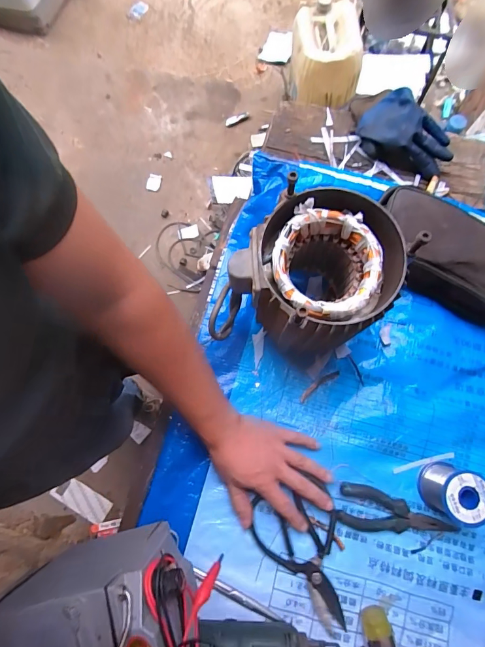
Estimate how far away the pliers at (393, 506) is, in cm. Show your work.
Opposite edges: (341, 495), (456, 528)
Real size across the line of sight ≈ 15.7 cm
Size in pixels = √((456 - 341)² + (528 - 495)²) = 120 px
Focal length ≈ 360 px
Depth = focal length · real size / size in pixels = 360 · 15.7 / 120 = 47.1 cm
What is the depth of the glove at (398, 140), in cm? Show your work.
Opposite edges: (372, 102), (433, 176)
Real size across the line of sight ≈ 15.4 cm
Size in pixels = √((433 - 372)² + (176 - 102)²) = 96 px
Depth = focal length · real size / size in pixels = 360 · 15.4 / 96 = 57.8 cm
